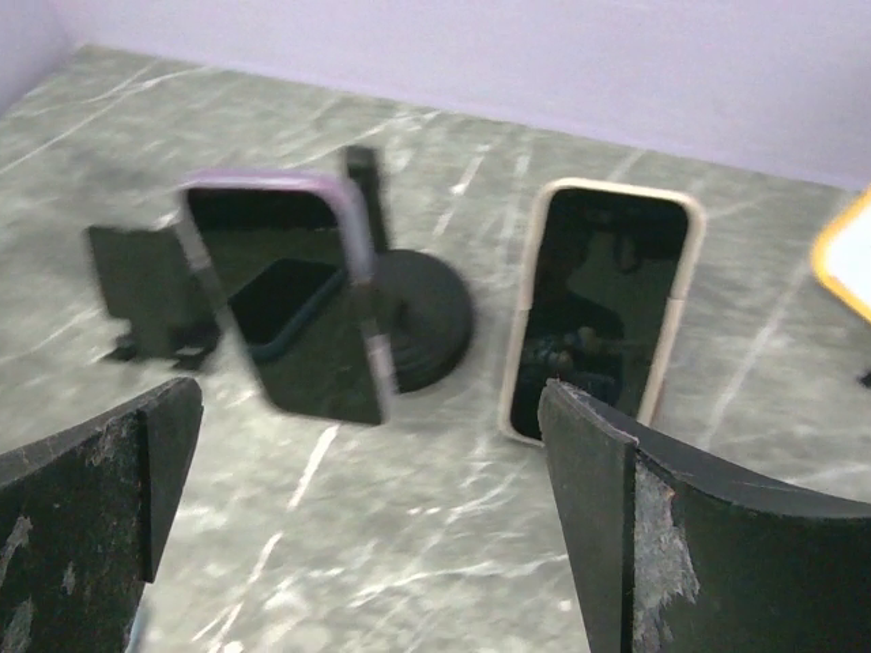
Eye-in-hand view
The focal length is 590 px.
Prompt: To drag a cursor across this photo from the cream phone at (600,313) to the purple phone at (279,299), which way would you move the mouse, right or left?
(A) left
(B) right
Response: A

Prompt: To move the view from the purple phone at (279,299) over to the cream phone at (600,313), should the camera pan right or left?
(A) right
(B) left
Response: A

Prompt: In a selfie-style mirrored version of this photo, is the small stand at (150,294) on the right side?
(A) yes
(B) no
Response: A

